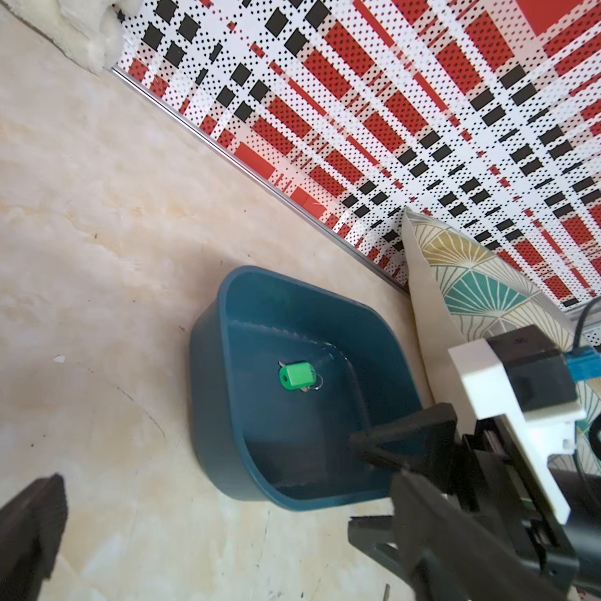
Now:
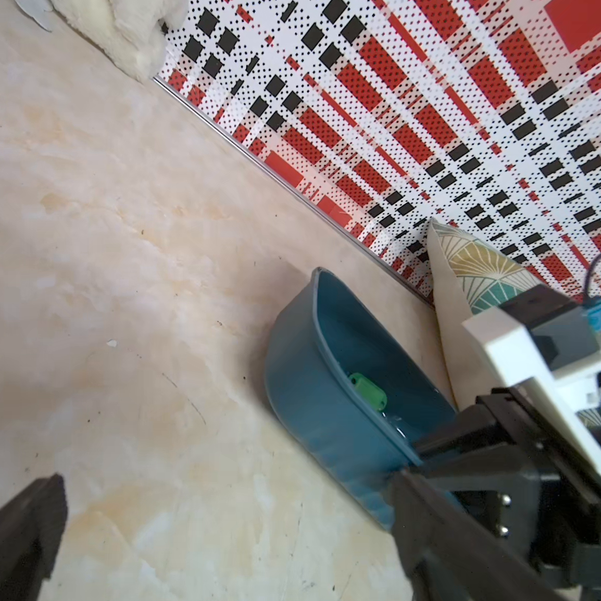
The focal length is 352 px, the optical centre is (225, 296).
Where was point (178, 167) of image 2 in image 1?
[137, 164]
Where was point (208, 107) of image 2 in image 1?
[173, 98]
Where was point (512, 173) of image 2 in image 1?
[483, 160]
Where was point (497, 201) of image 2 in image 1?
[469, 188]
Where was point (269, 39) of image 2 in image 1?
[231, 26]
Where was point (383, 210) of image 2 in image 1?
[357, 200]
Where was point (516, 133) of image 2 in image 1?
[486, 119]
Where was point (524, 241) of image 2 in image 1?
[497, 227]
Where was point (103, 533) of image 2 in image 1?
hidden
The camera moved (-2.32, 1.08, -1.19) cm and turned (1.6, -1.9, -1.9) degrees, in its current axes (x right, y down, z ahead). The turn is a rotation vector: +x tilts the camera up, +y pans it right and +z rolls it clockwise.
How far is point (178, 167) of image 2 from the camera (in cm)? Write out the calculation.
In image 1: (137, 164)
Lens distortion: small, but non-square pixels can throw off triangulation
Depth ≈ 37.4 cm
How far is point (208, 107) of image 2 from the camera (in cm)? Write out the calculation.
In image 1: (173, 98)
Lens distortion: small, but non-square pixels can throw off triangulation
Depth ≈ 50.4 cm
